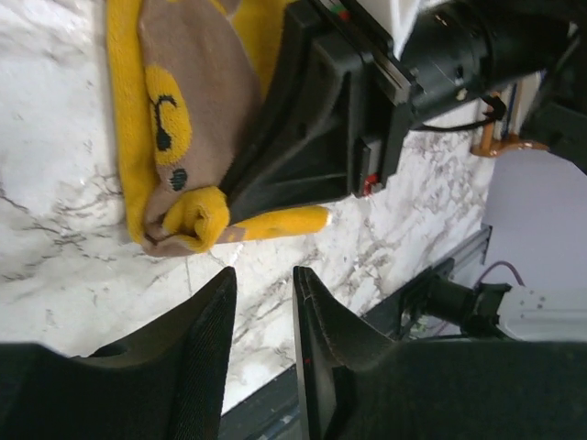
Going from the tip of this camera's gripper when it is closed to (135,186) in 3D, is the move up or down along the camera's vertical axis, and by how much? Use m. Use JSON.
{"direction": "up", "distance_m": 0.037}

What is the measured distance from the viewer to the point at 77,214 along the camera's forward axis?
0.190 metres

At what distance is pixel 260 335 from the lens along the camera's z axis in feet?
1.089

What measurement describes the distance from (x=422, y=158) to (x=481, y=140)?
0.187 m

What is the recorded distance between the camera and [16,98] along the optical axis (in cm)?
15.9

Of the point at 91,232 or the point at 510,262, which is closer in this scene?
the point at 91,232

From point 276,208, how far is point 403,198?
0.285 m

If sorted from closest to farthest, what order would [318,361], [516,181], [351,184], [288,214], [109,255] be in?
[318,361] < [109,255] < [351,184] < [288,214] < [516,181]

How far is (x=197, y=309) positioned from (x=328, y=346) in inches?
1.50

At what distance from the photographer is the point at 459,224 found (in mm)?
699

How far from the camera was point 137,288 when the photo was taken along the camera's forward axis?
0.227m

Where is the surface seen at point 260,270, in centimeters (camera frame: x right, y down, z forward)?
(-2.6, 4.0, 31.1)

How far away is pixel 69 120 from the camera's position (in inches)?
6.94

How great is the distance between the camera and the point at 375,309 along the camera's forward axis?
50.7 centimetres

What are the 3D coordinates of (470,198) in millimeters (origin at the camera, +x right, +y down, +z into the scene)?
(312, -38, 710)

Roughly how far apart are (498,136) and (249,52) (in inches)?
21.91

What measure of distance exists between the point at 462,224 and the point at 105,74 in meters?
0.660

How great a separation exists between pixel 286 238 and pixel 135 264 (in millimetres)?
133

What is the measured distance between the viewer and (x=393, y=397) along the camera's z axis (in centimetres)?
3.4

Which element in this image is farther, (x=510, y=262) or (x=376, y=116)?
(x=510, y=262)

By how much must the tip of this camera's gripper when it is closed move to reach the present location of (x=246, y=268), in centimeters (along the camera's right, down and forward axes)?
(-2.4, 1.6, 14.7)

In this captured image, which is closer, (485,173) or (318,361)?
(318,361)

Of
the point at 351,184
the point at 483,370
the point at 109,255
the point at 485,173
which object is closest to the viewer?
the point at 483,370

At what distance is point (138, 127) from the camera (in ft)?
0.623

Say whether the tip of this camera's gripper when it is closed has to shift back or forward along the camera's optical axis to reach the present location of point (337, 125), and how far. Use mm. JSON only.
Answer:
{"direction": "forward", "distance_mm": 43}

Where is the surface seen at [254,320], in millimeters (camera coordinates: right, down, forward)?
(-32, 82, 321)

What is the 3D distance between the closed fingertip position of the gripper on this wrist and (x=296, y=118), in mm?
83
